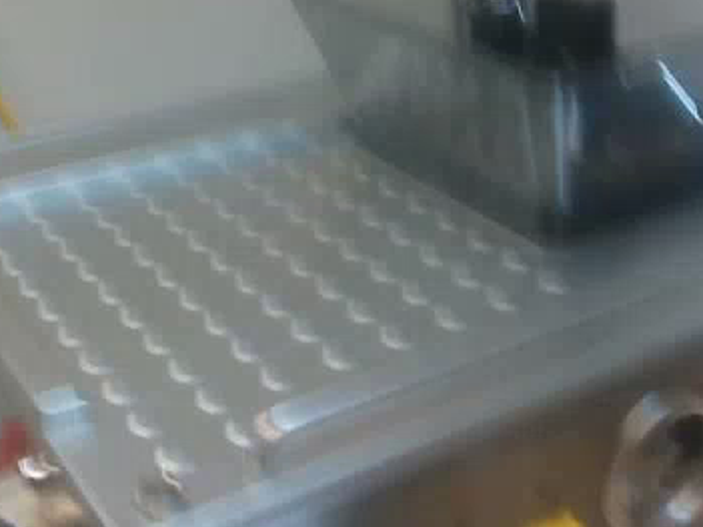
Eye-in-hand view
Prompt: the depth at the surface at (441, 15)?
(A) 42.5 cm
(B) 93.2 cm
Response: (A) 42.5 cm

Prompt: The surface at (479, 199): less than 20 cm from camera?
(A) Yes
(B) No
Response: (B) No

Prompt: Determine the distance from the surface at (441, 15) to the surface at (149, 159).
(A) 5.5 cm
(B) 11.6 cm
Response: (B) 11.6 cm

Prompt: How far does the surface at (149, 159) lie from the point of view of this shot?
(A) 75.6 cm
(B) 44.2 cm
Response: (B) 44.2 cm

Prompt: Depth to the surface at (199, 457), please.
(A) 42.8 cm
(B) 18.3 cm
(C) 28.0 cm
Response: (C) 28.0 cm

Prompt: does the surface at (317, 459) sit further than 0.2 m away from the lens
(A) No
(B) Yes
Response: (B) Yes

